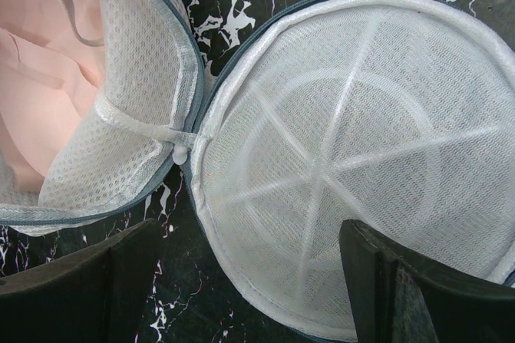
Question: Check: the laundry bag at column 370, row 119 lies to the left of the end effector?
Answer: No

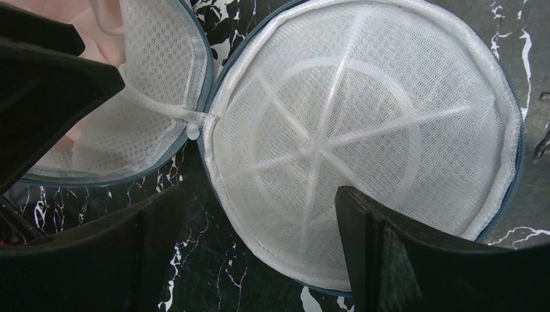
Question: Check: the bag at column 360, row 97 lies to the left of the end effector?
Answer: No

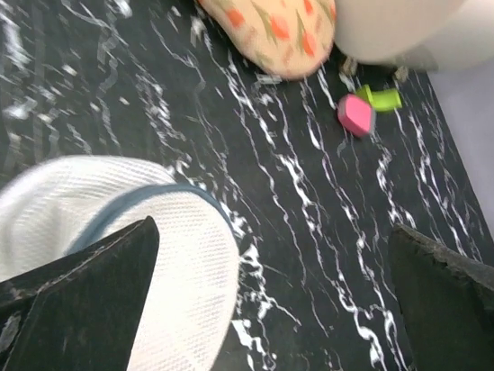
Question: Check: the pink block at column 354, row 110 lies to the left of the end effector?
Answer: No

